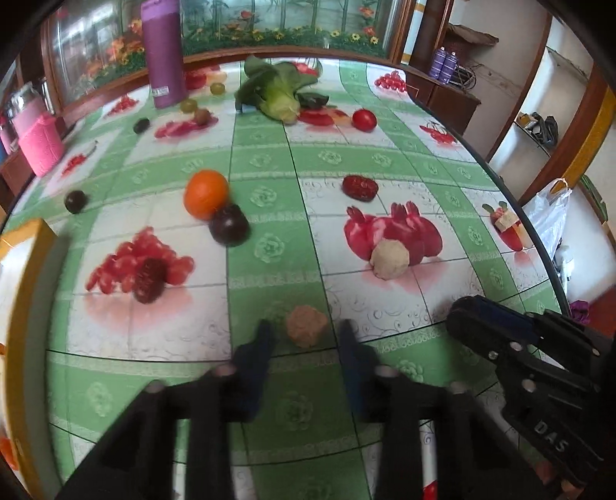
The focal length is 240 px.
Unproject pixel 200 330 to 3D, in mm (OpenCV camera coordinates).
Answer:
(-59, 37, 122)

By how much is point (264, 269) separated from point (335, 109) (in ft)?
0.91

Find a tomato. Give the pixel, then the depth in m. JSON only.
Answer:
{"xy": [365, 119], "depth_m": 0.243}

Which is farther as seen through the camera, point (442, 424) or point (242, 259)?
point (242, 259)

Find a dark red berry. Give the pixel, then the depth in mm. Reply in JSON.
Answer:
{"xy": [149, 280], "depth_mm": 122}

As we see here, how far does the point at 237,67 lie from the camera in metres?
0.32

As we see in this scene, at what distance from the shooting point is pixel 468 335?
0.10 meters

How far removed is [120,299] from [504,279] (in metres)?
0.32

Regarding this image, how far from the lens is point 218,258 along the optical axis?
146mm

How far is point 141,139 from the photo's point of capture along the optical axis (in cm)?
22.1

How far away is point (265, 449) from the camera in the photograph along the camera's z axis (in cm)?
9.3

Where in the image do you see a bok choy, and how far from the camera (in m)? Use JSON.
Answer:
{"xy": [275, 94], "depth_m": 0.224}

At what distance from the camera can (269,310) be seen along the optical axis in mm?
133

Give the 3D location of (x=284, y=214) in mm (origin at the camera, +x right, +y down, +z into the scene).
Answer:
(-14, -37, 170)

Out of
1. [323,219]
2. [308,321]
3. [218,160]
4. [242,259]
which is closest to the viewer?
[308,321]

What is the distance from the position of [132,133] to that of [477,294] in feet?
1.47

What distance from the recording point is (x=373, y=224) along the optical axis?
175mm

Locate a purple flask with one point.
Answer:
[164,52]

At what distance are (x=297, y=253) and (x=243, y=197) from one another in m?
0.07

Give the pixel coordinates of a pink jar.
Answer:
(41, 140)

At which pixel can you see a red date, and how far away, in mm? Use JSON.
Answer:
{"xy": [360, 187], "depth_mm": 175}

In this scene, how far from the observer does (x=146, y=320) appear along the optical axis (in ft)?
0.39

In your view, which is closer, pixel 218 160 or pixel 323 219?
pixel 323 219
